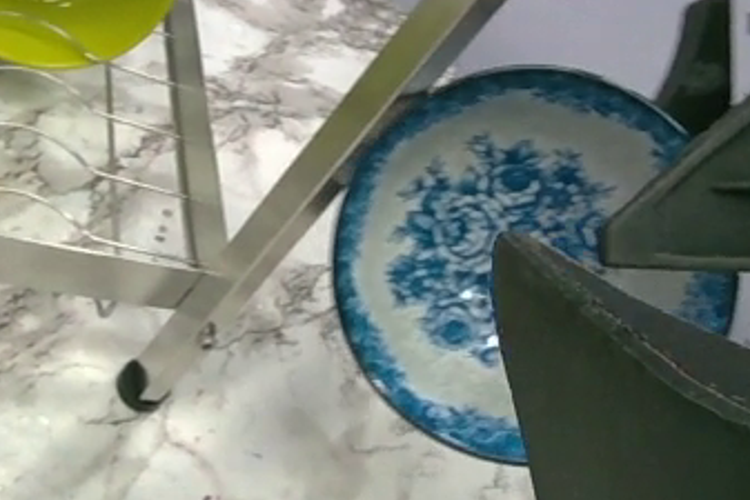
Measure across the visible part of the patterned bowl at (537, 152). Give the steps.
Actual size ~ 12.3 cm
Edge pixels: (357, 354), (686, 142)
Apparent size = sqrt((686 - 357)**2 + (354 - 142)**2) = 391 px
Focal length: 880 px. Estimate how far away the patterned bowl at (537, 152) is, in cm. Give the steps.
Depth = focal length * actual size / apparent size = 880 * 12.3 / 391 = 27.7 cm
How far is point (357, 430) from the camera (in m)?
0.437
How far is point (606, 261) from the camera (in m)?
0.258
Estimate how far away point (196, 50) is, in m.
0.449
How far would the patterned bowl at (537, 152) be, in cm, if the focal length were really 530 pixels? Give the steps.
Depth = focal length * actual size / apparent size = 530 * 12.3 / 391 = 16.7 cm
